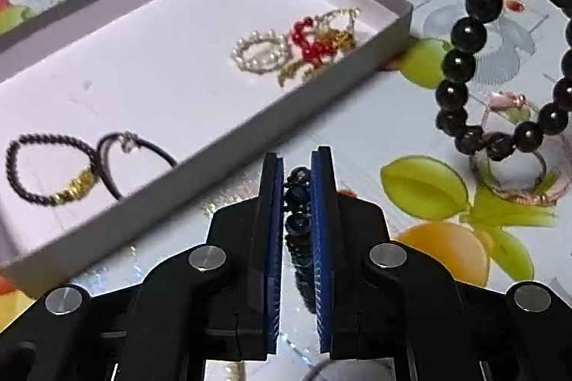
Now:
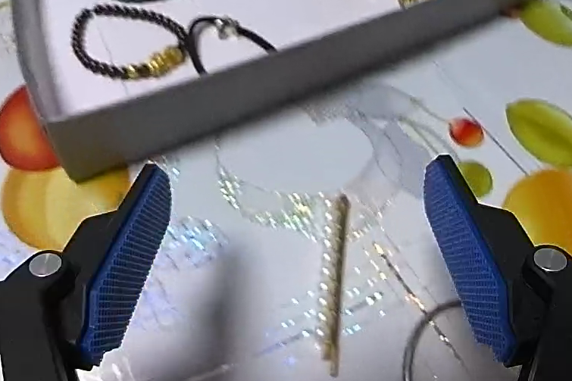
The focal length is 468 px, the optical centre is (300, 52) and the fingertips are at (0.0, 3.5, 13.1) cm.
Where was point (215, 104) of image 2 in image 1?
[129, 219]
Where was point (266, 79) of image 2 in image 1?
[168, 190]
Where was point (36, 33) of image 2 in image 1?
out of view
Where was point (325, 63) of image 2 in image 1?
[215, 162]
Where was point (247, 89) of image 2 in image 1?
[153, 201]
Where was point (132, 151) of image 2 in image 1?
[71, 269]
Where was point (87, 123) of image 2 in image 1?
[33, 259]
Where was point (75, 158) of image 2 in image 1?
[29, 285]
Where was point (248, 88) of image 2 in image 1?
[154, 200]
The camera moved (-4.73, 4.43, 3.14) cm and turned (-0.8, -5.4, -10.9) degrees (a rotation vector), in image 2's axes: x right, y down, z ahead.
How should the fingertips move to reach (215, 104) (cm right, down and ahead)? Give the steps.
Same point in image 1: (129, 219)
Lens distortion: too large to triangulate
Estimated depth ≈ 18.1 cm
Right of the camera = (x − centre x) × depth ÷ focal length = (215 − 300) × 18.1 ÷ 468 = -3.3 cm
Down from the camera = (y − centre y) × depth ÷ focal length = (104 − 52) × 18.1 ÷ 468 = 2.0 cm
Offset = (right, down, depth) − fingertips = (-3.3, 2.0, 18.1) − (0.0, 3.5, 13.1) = (-3.3, -1.5, 5.0) cm
Between the fingers? no
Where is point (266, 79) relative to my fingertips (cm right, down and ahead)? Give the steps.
Same point in image 1: (168, 190)
Lens distortion: too large to triangulate
Estimated depth ≈ 18.8 cm
Right of the camera = (x − centre x) × depth ÷ focal length = (266 − 300) × 18.8 ÷ 468 = -1.4 cm
Down from the camera = (y − centre y) × depth ÷ focal length = (79 − 52) × 18.8 ÷ 468 = 1.1 cm
Offset = (right, down, depth) − fingertips = (-1.4, 1.1, 18.8) − (0.0, 3.5, 13.1) = (-1.4, -2.4, 5.7) cm
Between the fingers? no
